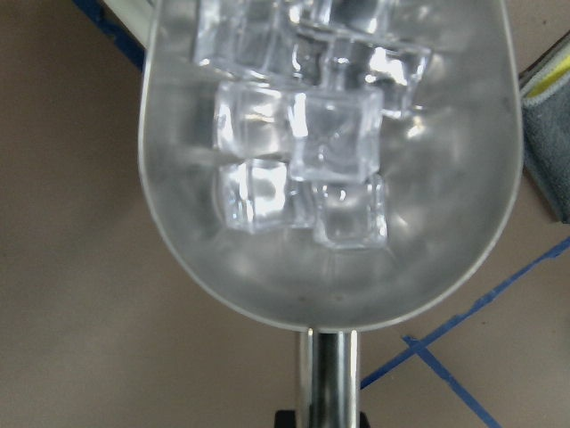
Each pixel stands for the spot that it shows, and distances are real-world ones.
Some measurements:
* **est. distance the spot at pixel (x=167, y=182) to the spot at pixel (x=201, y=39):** 3.9 cm
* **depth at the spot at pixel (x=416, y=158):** 11.7 cm
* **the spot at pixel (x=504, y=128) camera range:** 11.4 cm
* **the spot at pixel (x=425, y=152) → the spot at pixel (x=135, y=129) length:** 19.9 cm
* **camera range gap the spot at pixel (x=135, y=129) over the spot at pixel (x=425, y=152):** 14.3 cm
